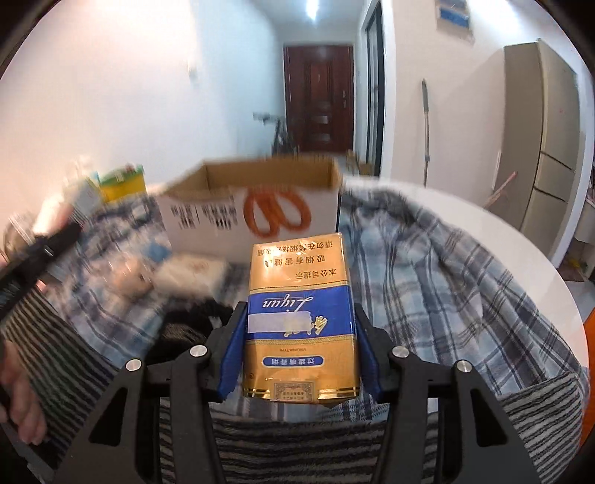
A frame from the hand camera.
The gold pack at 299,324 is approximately 5 cm in width.
